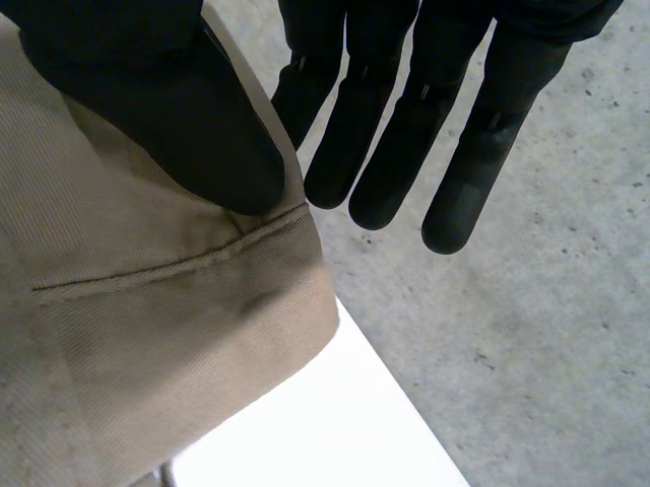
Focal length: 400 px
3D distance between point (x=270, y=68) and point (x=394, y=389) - 45.2 cm
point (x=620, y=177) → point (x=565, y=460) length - 34.7 cm
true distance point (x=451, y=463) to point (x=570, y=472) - 14.1 cm
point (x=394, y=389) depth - 48.8 cm
